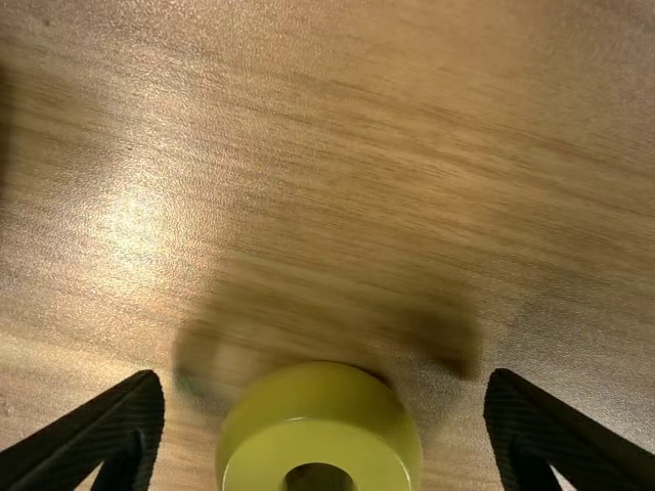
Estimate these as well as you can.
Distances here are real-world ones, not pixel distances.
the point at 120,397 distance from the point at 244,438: 2.6 centimeters
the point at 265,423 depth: 7.9 centimeters
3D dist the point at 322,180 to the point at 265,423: 5.2 centimeters
